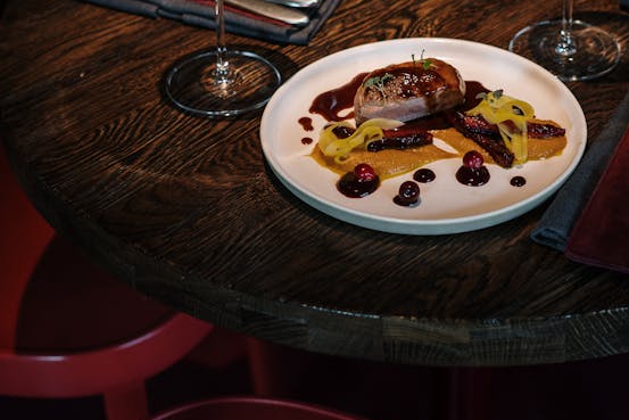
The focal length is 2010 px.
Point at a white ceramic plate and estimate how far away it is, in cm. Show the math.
Pixel: (444, 188)
Endpoints: (261, 140), (585, 140)
Span in the image = 585 - 261 = 324 px
Real span: about 21.5 cm
Distance from the camera = focal length * real span / span in the image = 2010 * 21.5 / 324 = 133.4 cm
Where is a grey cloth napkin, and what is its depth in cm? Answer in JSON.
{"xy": [201, 9], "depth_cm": 148.9}
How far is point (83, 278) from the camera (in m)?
1.545
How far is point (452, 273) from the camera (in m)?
1.249
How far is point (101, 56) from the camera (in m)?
1.450
